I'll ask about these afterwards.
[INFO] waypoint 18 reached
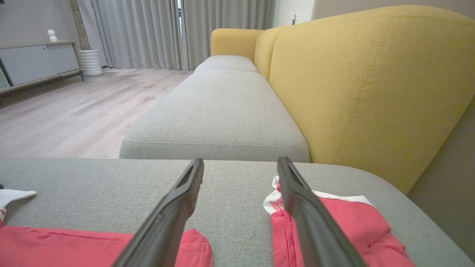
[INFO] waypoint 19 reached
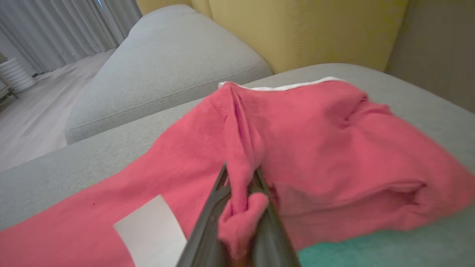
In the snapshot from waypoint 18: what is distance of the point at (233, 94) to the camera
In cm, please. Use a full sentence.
In camera coordinates, the point at (233, 94) has a depth of 79 centimetres.
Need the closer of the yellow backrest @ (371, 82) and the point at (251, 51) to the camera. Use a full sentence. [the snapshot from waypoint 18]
Checking the yellow backrest @ (371, 82) against the point at (251, 51), the one with less depth is the yellow backrest @ (371, 82).
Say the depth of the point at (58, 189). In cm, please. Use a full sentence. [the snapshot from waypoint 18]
By my estimate, the point at (58, 189) is 27 centimetres from the camera.
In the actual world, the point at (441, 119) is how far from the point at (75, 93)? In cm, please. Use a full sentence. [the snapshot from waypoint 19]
As the crow flies, the point at (441, 119) to the point at (75, 93) is 232 centimetres.
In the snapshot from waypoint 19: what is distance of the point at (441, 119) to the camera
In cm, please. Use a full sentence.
The point at (441, 119) has a depth from the camera of 18 centimetres.
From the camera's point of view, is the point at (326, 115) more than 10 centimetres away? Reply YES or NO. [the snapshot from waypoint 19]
YES
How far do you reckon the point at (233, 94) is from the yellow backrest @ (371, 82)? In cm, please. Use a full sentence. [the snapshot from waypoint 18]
The actual distance between the point at (233, 94) and the yellow backrest @ (371, 82) is close to 52 centimetres.
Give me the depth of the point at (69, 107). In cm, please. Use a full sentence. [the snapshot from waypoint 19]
The distance from the camera to the point at (69, 107) is 145 centimetres.
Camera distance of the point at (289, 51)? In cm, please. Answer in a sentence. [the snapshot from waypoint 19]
The distance from the camera to the point at (289, 51) comes out to 43 centimetres.
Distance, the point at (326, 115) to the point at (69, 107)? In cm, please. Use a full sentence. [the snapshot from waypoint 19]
The point at (326, 115) and the point at (69, 107) sit about 197 centimetres from each other.
